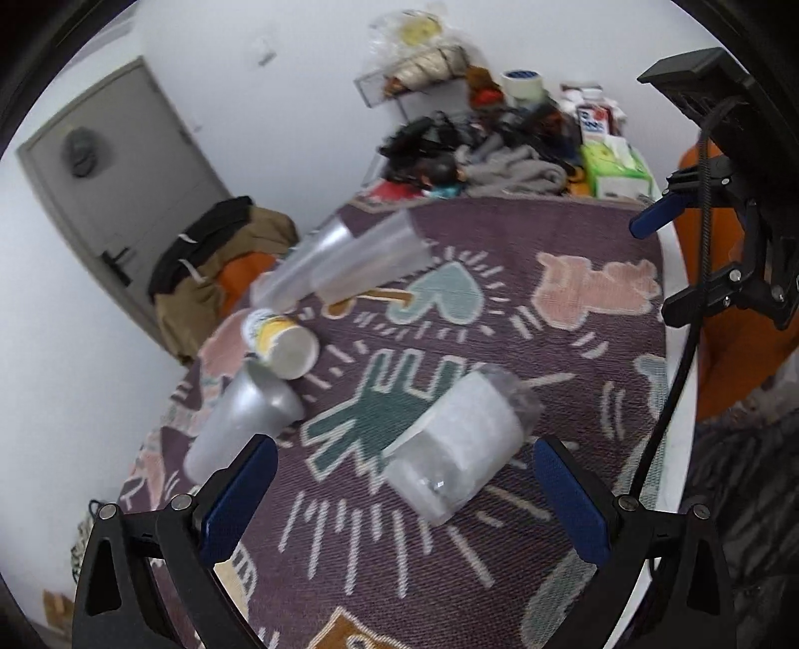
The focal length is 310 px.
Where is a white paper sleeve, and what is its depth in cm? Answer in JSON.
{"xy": [457, 445], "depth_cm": 17.3}
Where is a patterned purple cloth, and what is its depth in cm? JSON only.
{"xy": [500, 350], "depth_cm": 27.3}
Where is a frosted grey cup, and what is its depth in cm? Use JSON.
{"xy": [245, 420], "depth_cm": 26.2}
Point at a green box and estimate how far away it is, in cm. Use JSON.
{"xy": [617, 167], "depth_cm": 29.3}
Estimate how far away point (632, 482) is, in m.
0.16
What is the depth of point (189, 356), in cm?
88.5
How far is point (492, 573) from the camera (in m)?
0.16
